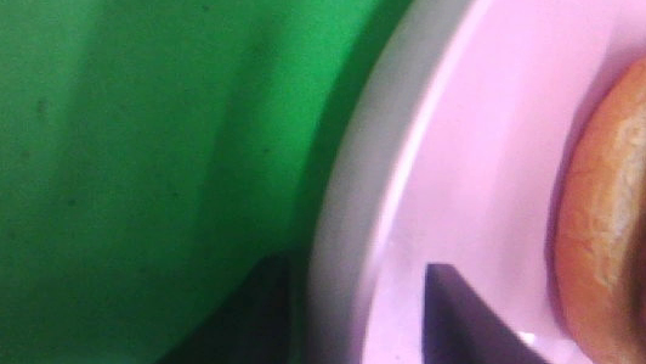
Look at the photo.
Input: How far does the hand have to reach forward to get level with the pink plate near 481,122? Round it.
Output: around 3 cm
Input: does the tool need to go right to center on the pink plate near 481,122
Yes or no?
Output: yes
